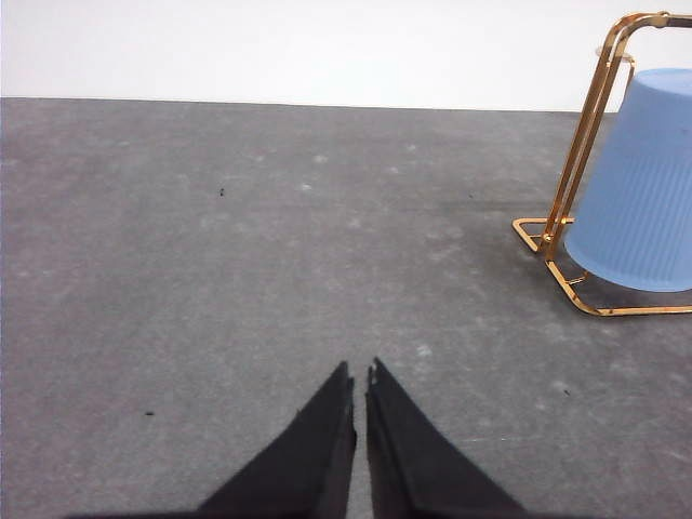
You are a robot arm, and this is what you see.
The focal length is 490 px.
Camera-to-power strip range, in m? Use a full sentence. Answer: I don't see a power strip.
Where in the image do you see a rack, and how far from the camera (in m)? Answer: x=584, y=142, 0.335 m
